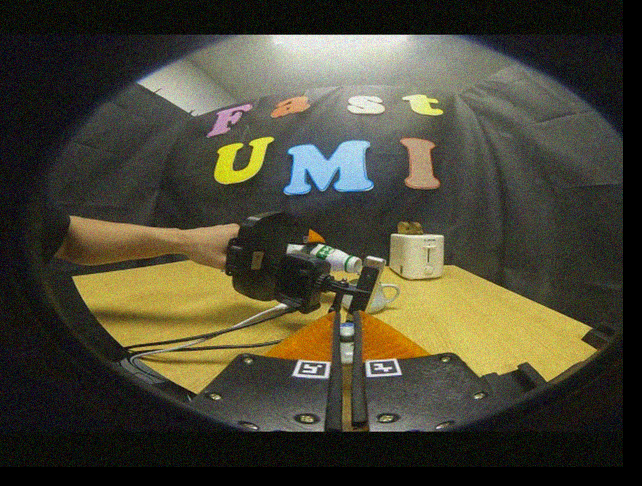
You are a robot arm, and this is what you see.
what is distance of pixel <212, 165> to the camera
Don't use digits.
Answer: Eighty-eight centimetres
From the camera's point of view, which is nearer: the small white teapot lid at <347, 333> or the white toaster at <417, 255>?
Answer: The small white teapot lid
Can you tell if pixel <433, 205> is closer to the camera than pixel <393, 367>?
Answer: No
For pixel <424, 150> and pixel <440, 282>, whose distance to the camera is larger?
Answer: Pixel <424, 150>
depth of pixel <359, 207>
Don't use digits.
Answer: Seventy-six centimetres
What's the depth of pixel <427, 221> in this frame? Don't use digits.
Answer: Seventy-one centimetres
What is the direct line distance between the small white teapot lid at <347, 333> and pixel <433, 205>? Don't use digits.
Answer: Eighty centimetres
